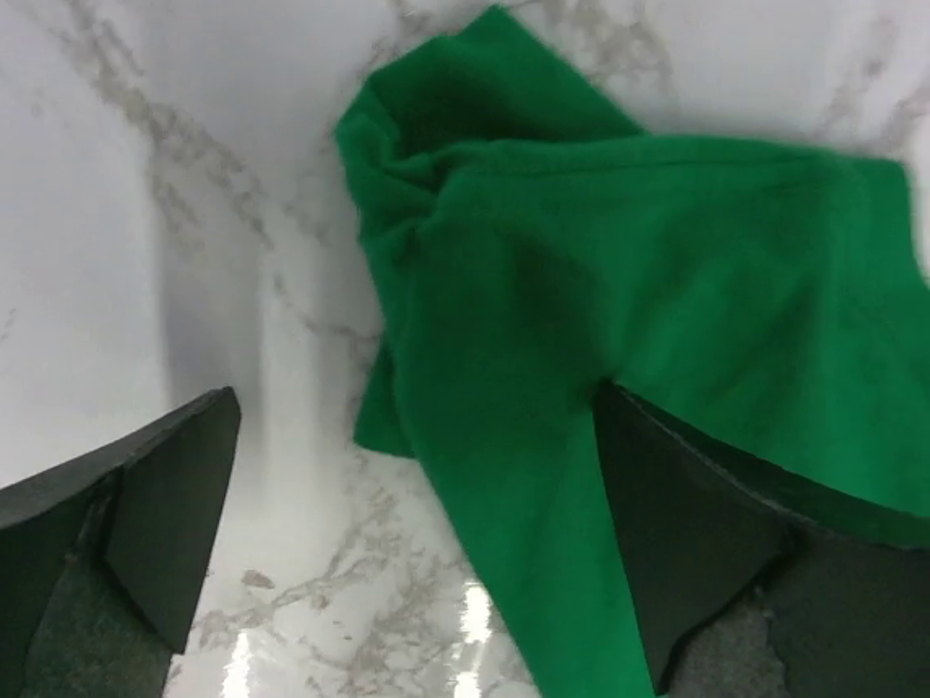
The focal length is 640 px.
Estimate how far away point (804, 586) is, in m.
0.068
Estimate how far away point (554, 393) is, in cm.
14.8
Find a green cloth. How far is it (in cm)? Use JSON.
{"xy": [557, 249], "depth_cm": 13.5}
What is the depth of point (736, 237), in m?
0.140
